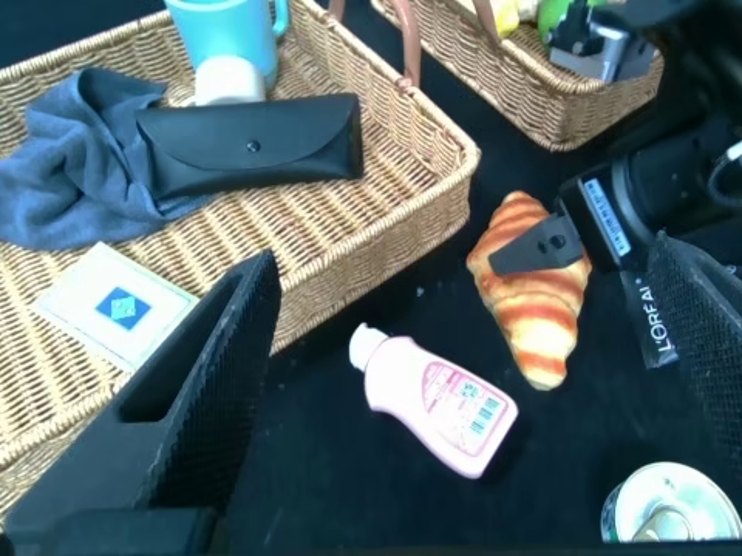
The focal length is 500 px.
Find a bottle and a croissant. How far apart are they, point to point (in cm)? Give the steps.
Bottle: at (452, 408), depth ~ 29.5 cm
Croissant: at (534, 300), depth ~ 32.3 cm
Offset in the image plane ~ 8.3 cm
Depth offset = 32.3 - 29.5 = 2.8 cm
Straight-line distance = sqrt(offset in the image plane**2 + depth offset**2) = sqrt(8.3**2 + 2.8**2) = 8.8 cm
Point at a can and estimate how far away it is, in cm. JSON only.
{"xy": [668, 507], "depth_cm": 26.4}
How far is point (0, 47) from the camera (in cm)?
50.1
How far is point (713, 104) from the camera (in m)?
0.209
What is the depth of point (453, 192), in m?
0.355
